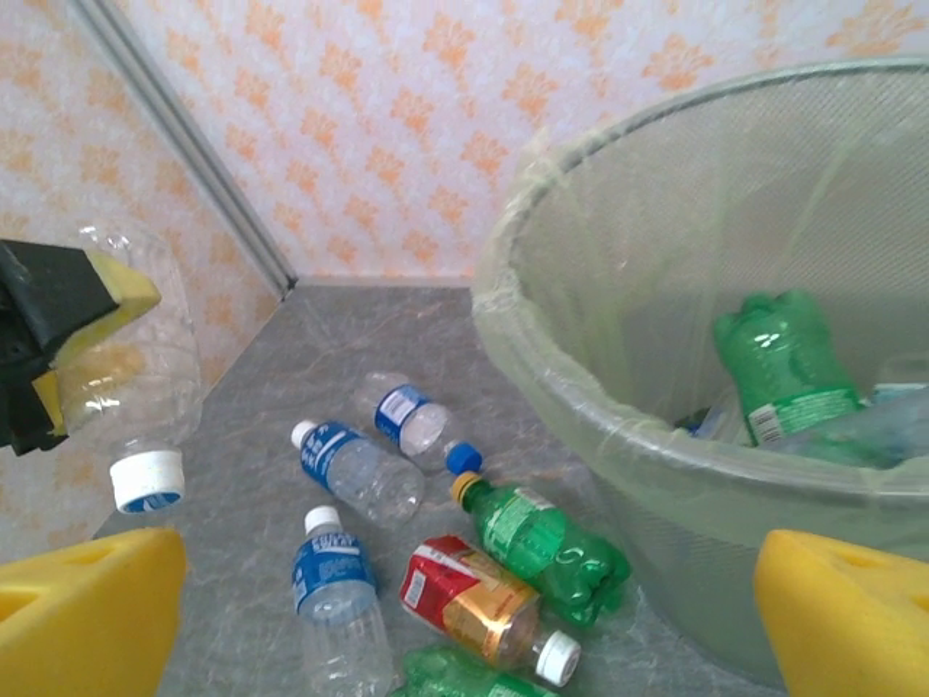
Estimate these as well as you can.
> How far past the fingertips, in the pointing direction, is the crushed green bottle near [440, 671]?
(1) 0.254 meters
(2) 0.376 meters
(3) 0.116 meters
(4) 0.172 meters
(4)
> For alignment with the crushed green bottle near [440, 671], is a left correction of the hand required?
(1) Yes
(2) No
(1)
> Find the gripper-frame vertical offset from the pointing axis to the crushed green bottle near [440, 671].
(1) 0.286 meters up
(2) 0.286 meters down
(2)
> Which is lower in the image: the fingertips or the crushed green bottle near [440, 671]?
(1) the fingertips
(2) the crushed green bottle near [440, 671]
(2)
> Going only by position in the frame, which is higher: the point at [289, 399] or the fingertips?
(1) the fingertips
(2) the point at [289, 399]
(2)
